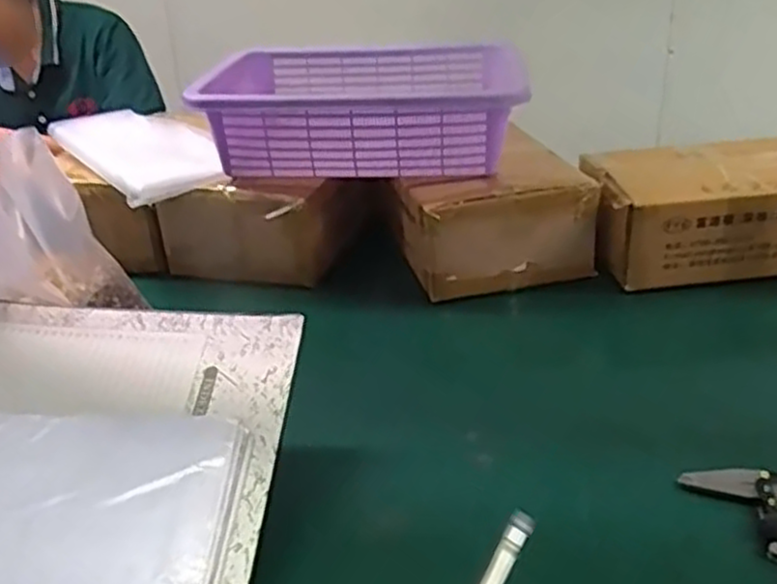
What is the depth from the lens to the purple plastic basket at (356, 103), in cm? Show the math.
Opposite edges: (183, 99), (529, 90)
True size parallel to the image plane ≈ 42.5 cm
Apparent size = √((529 - 183)² + (99 - 90)²) = 346 px
Focal length ≈ 760 px
Depth = focal length × true size / apparent size = 760 × 42.5 / 346 = 93.4 cm
